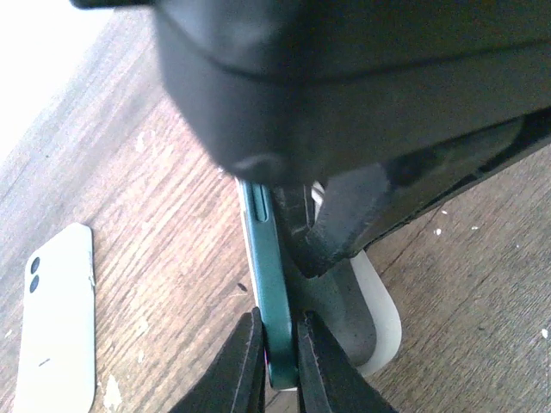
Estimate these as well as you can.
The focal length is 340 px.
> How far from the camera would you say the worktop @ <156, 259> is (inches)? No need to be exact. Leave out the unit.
9
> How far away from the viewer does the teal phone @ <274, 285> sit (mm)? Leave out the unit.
86
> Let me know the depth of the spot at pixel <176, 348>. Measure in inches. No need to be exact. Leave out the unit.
8
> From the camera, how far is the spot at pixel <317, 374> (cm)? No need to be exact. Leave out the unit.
6
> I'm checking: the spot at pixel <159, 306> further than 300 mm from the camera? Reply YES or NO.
NO
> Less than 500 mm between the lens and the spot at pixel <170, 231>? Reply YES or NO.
YES
